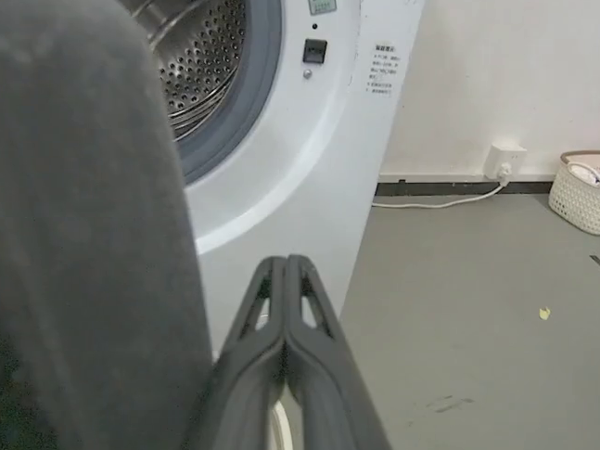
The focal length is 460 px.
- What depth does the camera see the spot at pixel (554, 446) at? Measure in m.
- 0.663 m
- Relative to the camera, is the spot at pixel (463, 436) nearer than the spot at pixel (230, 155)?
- no
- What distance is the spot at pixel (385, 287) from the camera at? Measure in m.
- 0.919 m
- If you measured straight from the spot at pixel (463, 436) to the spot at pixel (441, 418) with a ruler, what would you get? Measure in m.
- 0.038 m
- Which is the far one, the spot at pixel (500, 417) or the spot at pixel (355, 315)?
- the spot at pixel (355, 315)
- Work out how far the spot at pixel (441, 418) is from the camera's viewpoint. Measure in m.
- 0.677 m
